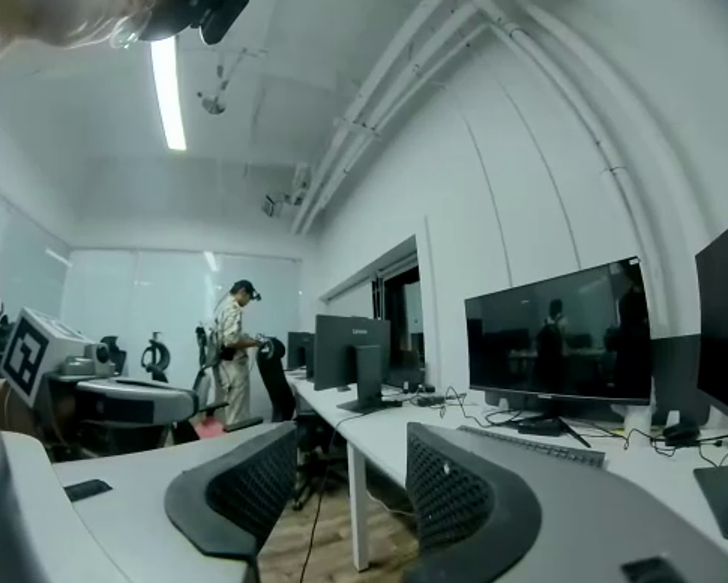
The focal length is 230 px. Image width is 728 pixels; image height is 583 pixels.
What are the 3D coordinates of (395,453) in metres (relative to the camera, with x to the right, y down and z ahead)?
(0.094, 0.435, 0.527)

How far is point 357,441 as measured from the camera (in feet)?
2.049

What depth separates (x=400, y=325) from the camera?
6.765 ft

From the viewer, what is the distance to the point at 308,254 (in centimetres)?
348.0

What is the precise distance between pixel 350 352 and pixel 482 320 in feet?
1.940

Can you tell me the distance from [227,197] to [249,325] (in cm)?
197.8

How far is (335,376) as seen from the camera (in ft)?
3.118

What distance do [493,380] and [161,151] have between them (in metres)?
4.391

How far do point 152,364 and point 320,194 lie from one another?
2.443 m

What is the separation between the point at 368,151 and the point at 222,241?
7.495 feet

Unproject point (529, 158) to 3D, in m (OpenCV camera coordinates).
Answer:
(0.767, -0.623, 0.867)

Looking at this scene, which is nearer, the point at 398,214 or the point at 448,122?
the point at 448,122

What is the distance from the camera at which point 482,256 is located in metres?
1.091

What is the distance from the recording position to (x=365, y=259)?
2.164 metres

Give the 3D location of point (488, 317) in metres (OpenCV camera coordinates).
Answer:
(0.467, 0.091, 0.798)

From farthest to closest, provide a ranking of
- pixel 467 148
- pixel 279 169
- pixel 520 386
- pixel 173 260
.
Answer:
pixel 279 169
pixel 173 260
pixel 467 148
pixel 520 386

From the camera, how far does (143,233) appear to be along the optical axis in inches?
91.22

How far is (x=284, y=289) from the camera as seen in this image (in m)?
3.222

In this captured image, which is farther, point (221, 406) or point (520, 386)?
point (221, 406)

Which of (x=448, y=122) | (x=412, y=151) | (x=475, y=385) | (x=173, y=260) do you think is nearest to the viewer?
(x=475, y=385)

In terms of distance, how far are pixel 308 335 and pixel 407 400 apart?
132.0 cm

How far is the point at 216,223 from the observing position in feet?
9.424

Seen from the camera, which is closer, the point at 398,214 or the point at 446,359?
the point at 446,359
